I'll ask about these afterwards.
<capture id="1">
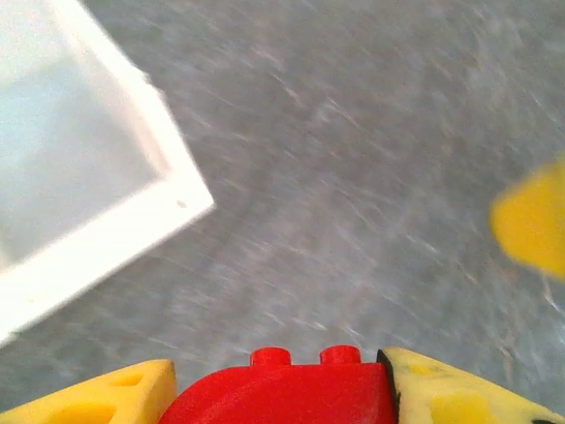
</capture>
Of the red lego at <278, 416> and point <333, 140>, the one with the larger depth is point <333, 140>.
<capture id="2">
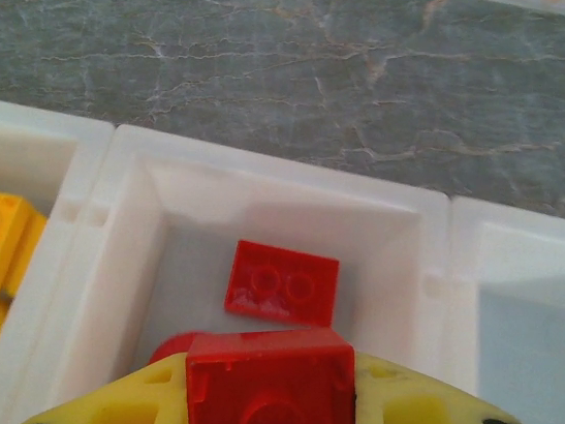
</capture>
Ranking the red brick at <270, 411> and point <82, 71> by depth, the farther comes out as point <82, 71>.
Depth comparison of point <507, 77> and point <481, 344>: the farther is point <507, 77>.
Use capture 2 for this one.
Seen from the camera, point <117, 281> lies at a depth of 14.2 cm.
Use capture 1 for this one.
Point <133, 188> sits 25.8 cm from the camera.
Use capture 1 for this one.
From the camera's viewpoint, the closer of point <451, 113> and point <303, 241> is point <303, 241>.
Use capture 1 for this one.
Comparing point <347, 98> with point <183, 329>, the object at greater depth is point <347, 98>.
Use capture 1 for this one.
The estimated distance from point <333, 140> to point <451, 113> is 9.5 cm.
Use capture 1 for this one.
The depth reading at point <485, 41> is 34.5 cm.
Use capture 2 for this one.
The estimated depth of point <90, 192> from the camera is 13.1 cm.
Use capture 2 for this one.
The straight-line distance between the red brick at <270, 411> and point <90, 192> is 9.7 cm.
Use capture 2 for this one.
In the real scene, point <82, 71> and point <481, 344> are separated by 26.8 cm, point to point.
